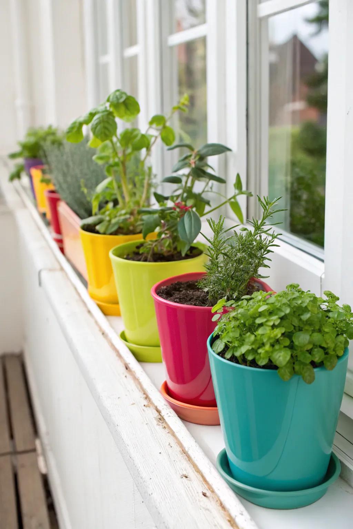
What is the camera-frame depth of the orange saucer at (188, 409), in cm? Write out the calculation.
Opposite edges: (161, 393), (220, 424)
True span across the line of sight ~ 9.3 cm
Span in the image = sqrt((220 - 161)**2 + (424 - 393)**2) = 67 px
Focal length ~ 530 px
Distance from the camera = focal length * true span / span in the image = 530 * 9.3 / 67 = 73.6 cm
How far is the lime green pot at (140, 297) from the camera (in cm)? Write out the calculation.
Opposite edges: (140, 240), (140, 345)
True span across the line of sight ~ 18.2 cm
Span in the image = 345 - 240 = 105 px
Distance from the camera = focal length * true span / span in the image = 530 * 18.2 / 105 = 91.9 cm
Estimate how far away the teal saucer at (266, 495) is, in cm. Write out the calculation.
Opposite edges: (216, 466), (340, 471)
True span across the line of sight ~ 13.3 cm
Span in the image = sqrt((340 - 216)**2 + (471 - 466)**2) = 124 px
Distance from the camera = focal length * true span / span in the image = 530 * 13.3 / 124 = 56.8 cm
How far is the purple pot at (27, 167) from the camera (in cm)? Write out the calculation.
Opposite edges: (35, 158), (35, 200)
True span across the line of sight ~ 19.7 cm
Span in the image = 200 - 158 = 42 px
Distance from the camera = focal length * true span / span in the image = 530 * 19.7 / 42 = 248.6 cm
